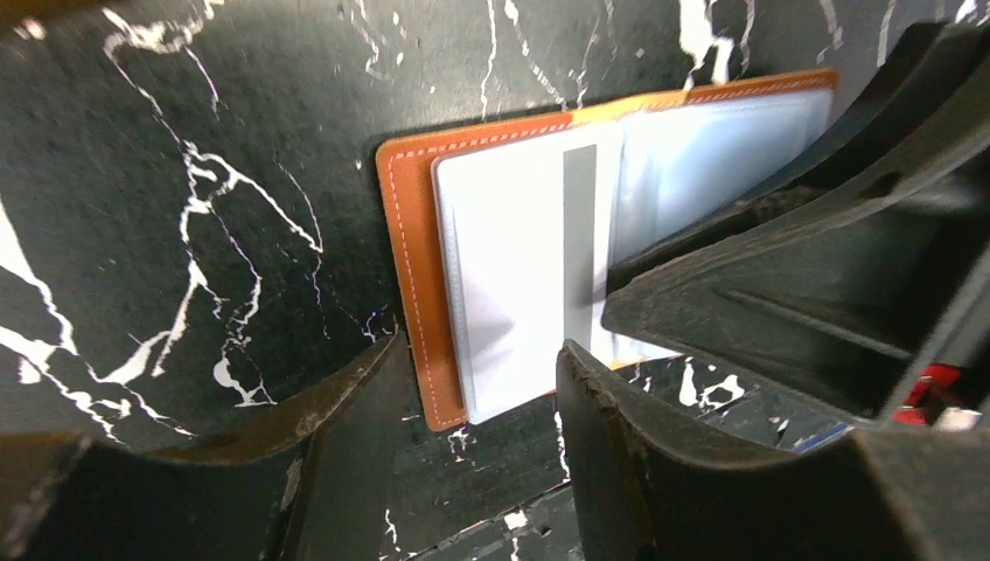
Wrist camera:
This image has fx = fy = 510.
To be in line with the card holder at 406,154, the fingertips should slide 1.9 cm left.
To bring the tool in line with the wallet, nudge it right.
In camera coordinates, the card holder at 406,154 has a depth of 13.6 cm.
